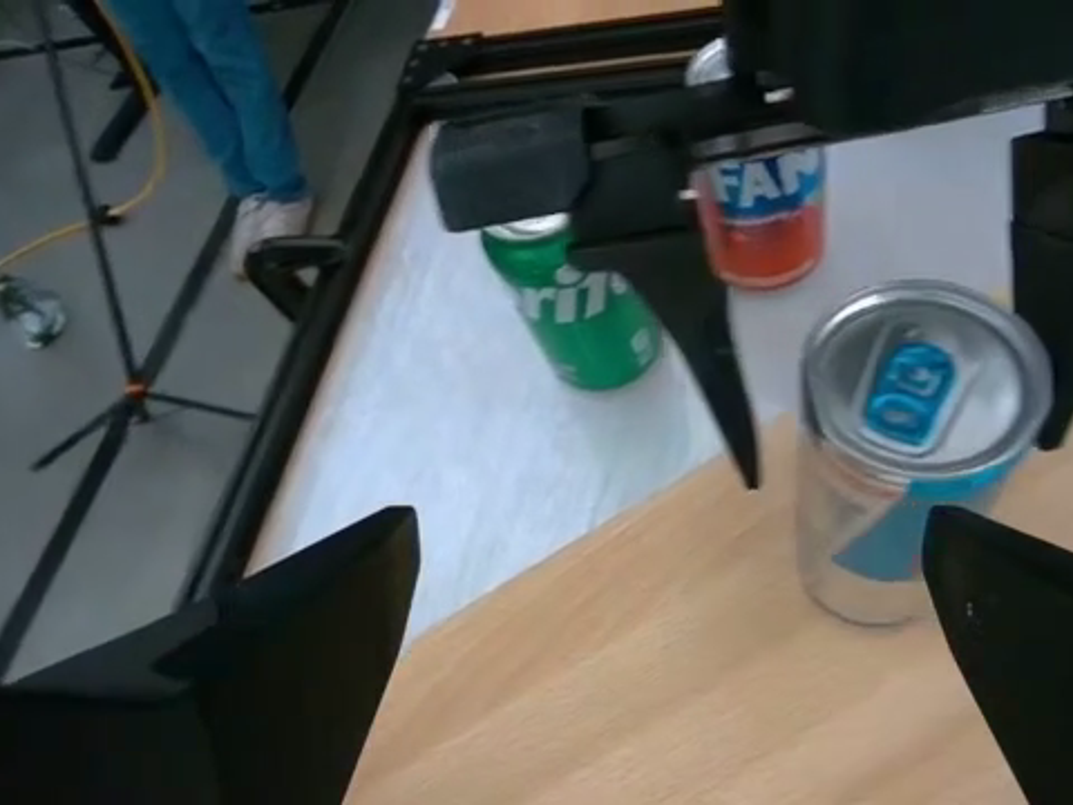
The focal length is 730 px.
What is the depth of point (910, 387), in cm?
17.2
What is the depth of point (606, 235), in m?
0.16
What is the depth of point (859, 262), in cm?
39.8
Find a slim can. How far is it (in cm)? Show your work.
Pixel: (926, 361)
Opposite edges: (803, 387), (990, 506)
Span in pixels = √((990 - 803)² + (506 - 387)²) = 222 px
Physical span ≈ 5.3 cm
Distance = focal length × physical span / span in pixels = 730 × 5.3 / 222 = 17.4 cm
